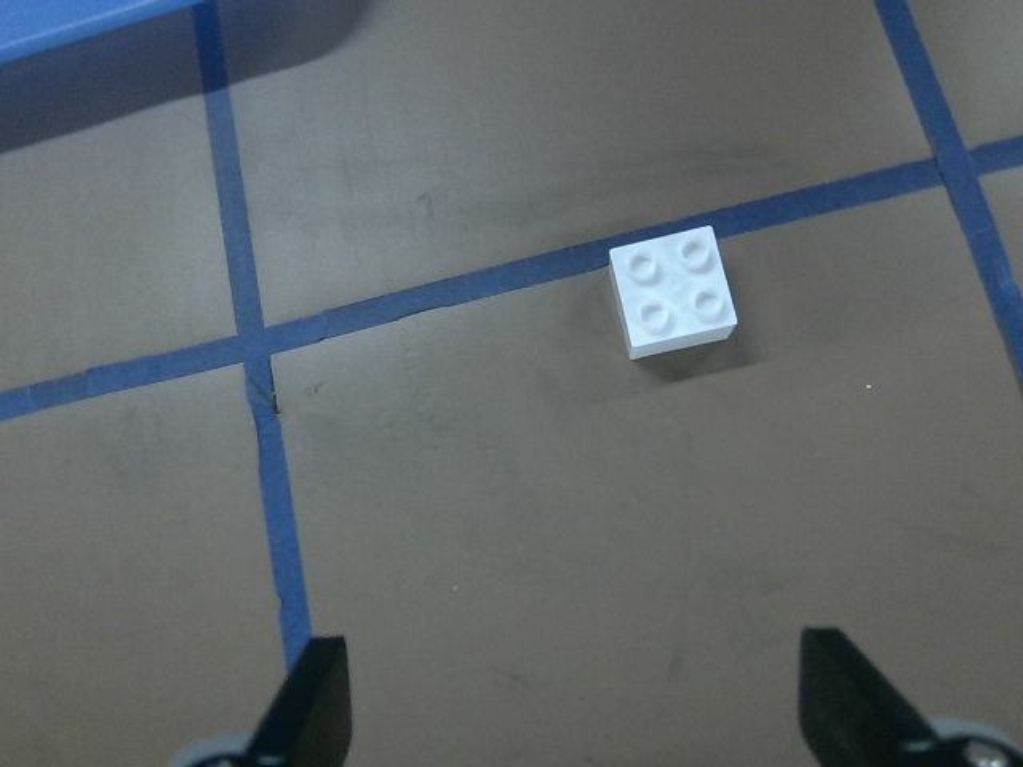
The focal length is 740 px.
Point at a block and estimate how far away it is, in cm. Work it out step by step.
Pixel: (673, 294)
Edges: (617, 305), (726, 280)
Span in the image = sqrt((726 - 617)^2 + (305 - 280)^2) = 112 px
True span ≈ 3.3 cm
Distance = focal length * true span / span in the image = 740 * 3.3 / 112 = 21.8 cm
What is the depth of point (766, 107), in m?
0.250
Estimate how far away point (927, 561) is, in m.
0.218
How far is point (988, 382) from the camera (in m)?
0.225
